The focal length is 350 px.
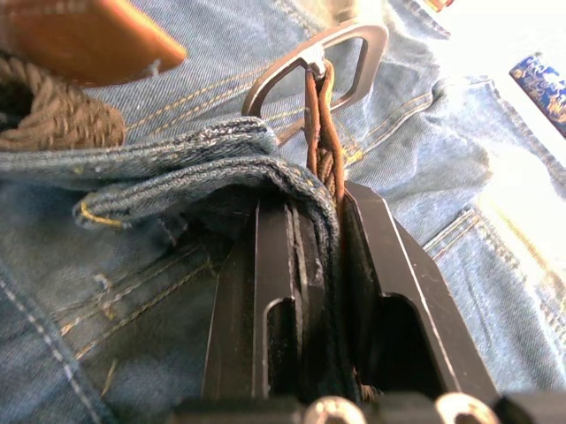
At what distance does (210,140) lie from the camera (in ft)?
0.237

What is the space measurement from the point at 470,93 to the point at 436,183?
154mm

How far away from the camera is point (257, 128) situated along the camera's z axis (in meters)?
0.076

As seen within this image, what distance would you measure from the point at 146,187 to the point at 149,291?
3.8cm

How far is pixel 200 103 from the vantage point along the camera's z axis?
14.7 cm

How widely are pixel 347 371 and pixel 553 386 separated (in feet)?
0.585

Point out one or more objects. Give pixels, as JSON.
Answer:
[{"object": "buckle", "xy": [340, 53]}]

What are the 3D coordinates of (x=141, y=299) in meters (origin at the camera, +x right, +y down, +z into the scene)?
(-0.038, 0.025, 0.094)

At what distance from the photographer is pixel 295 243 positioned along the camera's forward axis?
68 mm

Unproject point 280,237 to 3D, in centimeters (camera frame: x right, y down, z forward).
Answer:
(0.0, 0.5, 6.5)

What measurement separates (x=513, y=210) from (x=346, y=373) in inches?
9.09

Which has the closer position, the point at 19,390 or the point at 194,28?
the point at 19,390

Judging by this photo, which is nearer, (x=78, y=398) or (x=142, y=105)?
(x=78, y=398)

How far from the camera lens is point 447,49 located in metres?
0.330

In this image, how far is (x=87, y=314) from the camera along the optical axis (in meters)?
0.086

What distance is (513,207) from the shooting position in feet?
0.795

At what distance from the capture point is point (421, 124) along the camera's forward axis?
22.4 centimetres

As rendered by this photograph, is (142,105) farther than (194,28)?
No
